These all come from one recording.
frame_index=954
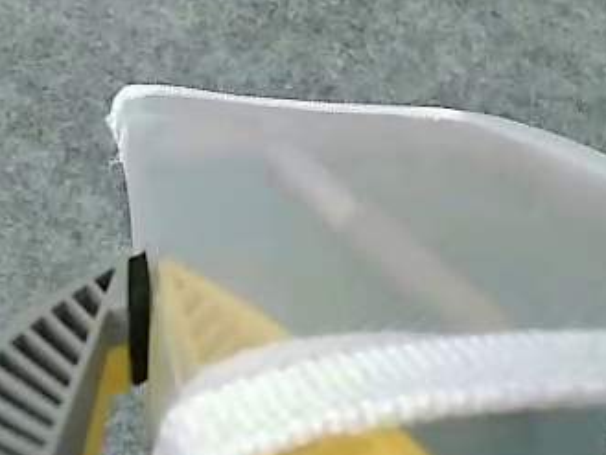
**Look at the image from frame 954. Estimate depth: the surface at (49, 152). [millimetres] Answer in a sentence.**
Its depth is about 280mm.

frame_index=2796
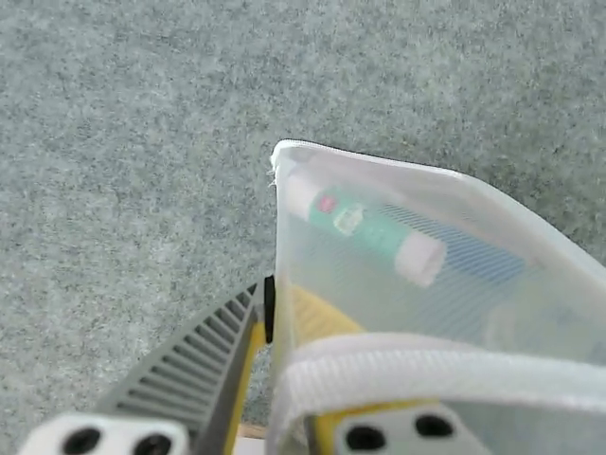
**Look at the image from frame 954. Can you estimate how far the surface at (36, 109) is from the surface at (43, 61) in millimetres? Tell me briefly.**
Straight line: 18mm.

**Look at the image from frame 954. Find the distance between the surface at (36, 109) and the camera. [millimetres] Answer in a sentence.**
That's 283mm.

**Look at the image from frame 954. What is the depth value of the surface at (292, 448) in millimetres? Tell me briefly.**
Looks like 93mm.

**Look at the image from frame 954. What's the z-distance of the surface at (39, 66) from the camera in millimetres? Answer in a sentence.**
Its depth is about 286mm.

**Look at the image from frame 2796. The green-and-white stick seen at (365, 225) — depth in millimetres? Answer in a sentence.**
Its depth is about 181mm.

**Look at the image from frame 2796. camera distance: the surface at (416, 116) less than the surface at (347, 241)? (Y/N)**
N

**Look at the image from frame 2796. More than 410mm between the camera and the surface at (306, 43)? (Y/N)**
N

